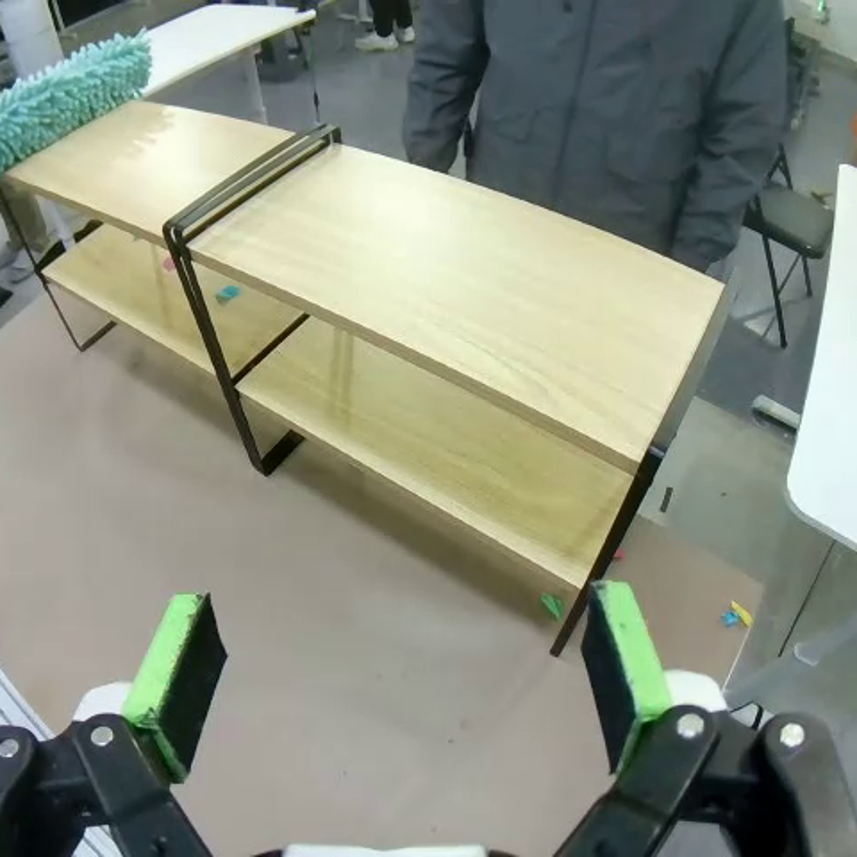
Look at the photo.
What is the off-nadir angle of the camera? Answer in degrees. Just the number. 37
